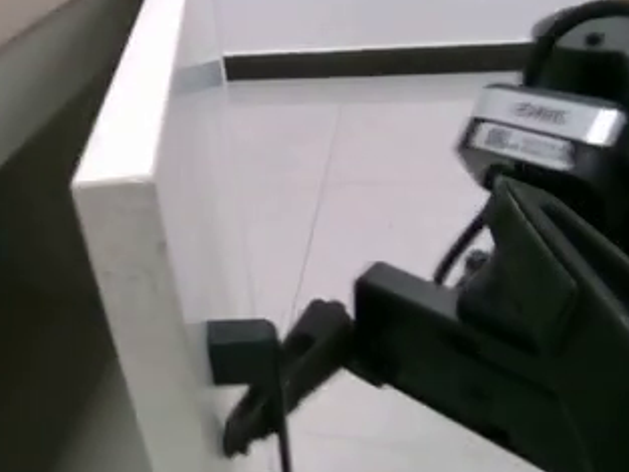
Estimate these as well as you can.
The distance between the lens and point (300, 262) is 1.369m.
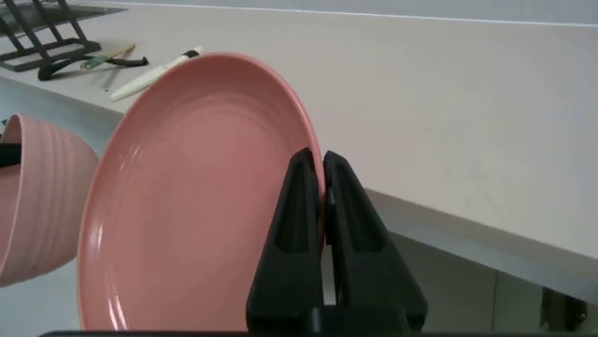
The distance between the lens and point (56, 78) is 0.488m.
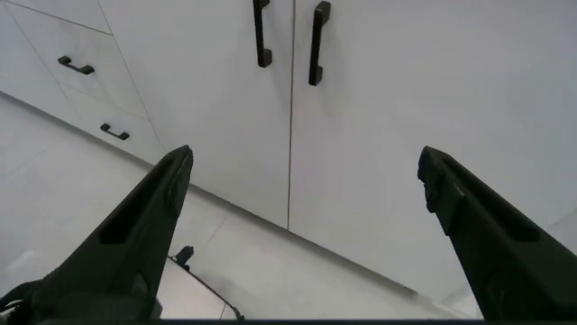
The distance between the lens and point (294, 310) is 0.749m.
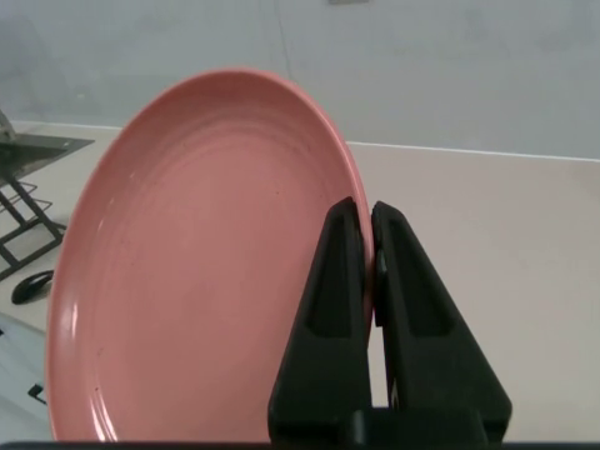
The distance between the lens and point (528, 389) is 0.347m.
